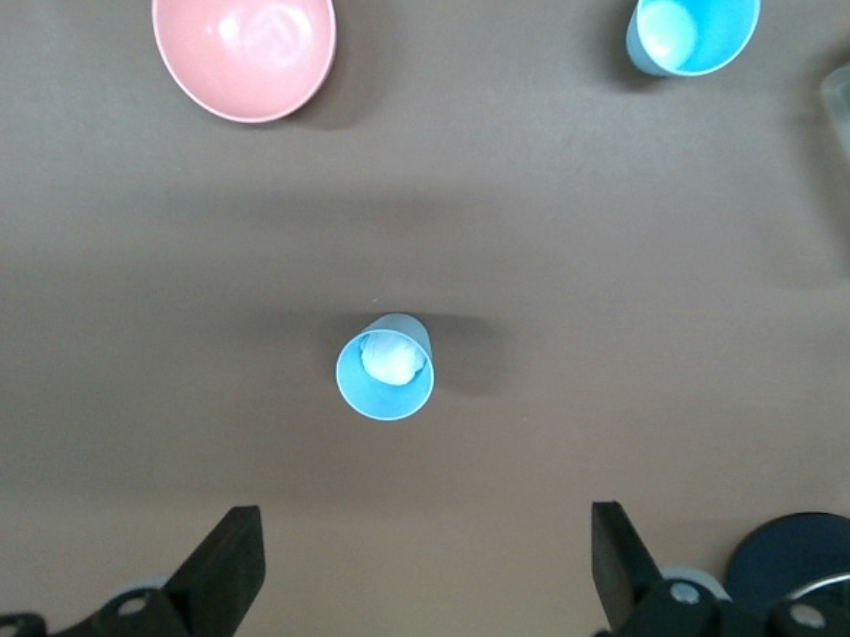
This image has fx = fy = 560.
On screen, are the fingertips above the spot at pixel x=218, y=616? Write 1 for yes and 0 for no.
1

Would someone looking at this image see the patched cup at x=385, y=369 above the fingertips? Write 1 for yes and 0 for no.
1

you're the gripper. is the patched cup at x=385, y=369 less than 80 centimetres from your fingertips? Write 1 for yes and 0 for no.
1

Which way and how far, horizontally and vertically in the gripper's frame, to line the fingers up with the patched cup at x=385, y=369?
left: 5.6 centimetres, then down: 3.1 centimetres

